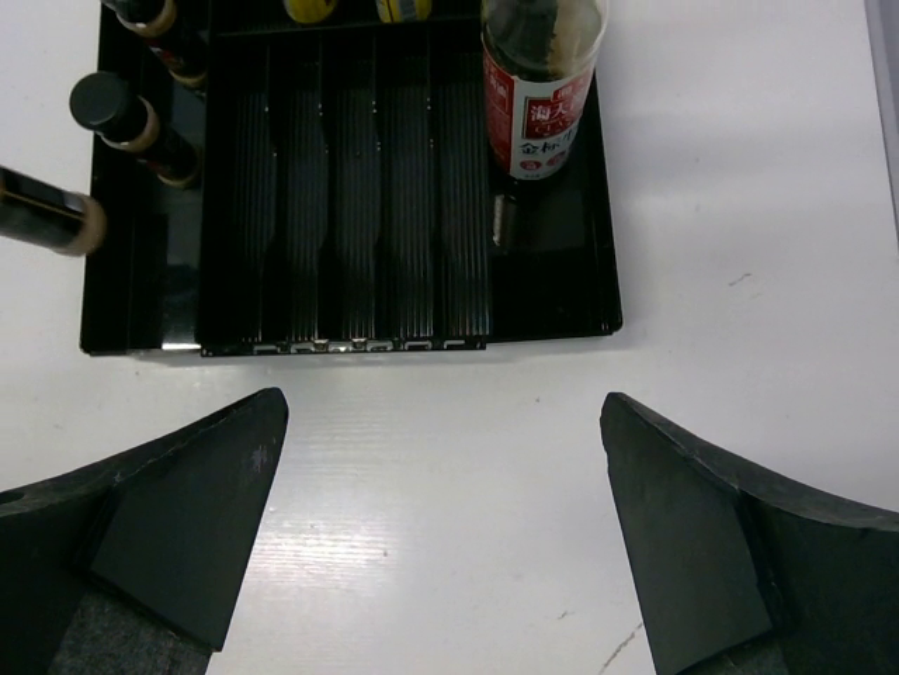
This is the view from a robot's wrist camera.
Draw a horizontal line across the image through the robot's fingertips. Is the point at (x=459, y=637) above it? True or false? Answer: false
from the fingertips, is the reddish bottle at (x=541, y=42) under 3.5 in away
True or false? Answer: false
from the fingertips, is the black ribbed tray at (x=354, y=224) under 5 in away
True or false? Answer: false
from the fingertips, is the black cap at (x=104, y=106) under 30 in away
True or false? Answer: true
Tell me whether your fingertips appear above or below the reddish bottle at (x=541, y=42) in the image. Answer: below
